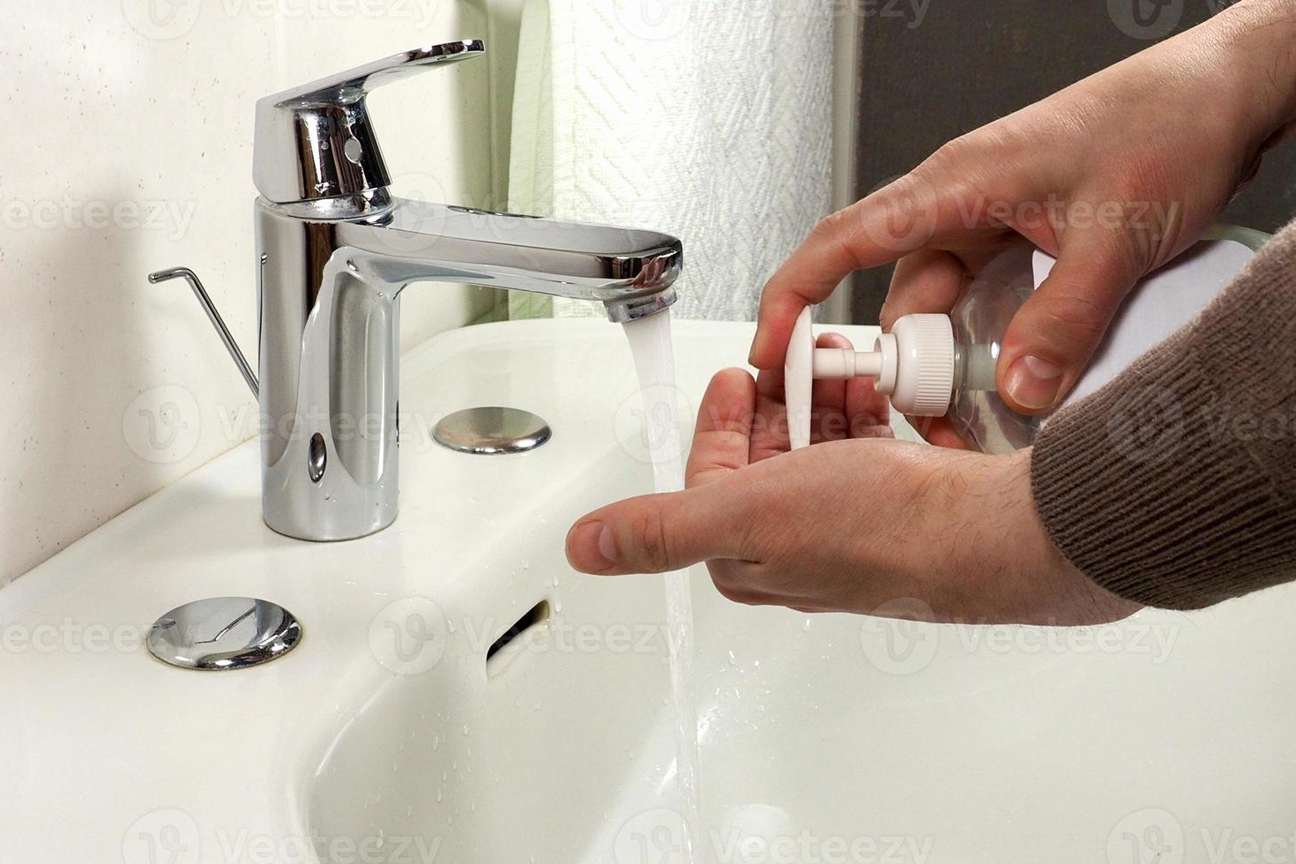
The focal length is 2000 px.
Q1. Depth reading at the dispenser pump nozzle (cm)? Round it.
A1. 63 cm

